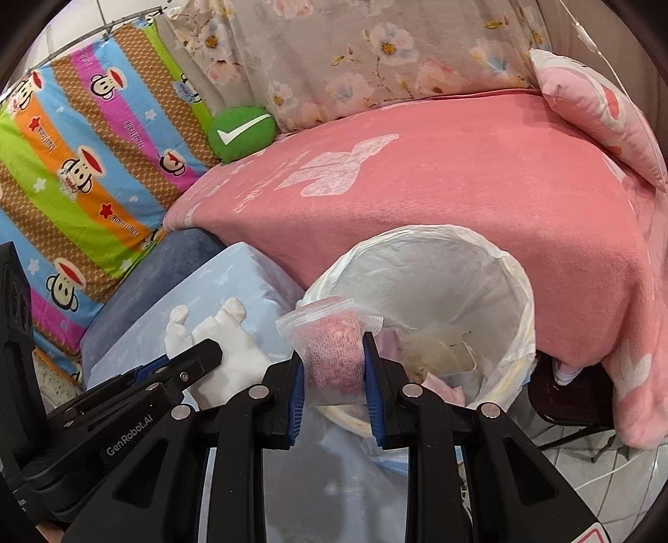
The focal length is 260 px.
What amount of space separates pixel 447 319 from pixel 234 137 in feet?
4.035

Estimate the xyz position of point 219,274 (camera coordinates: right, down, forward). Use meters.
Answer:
(-0.229, -0.013, 0.477)

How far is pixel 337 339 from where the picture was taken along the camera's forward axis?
113 millimetres

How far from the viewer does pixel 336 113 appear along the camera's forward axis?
94.4 cm

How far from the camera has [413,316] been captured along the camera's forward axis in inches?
16.19

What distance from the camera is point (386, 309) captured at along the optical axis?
394 mm

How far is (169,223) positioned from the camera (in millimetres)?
960

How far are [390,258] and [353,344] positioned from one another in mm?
252

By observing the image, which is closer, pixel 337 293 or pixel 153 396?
pixel 153 396

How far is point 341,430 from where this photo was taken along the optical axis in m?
0.198

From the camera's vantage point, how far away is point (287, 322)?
0.381 feet

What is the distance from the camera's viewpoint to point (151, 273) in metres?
0.756

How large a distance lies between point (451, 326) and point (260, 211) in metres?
0.427

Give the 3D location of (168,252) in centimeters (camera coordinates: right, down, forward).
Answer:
(-60.6, -10.2, 79.7)

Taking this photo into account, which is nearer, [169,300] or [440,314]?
[440,314]

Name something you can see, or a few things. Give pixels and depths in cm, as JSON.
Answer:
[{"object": "bin", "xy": [517, 292], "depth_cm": 20.7}, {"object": "pink blanket", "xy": [459, 199], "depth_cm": 28.7}]

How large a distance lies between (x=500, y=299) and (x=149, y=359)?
572mm

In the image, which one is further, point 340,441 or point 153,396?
point 340,441
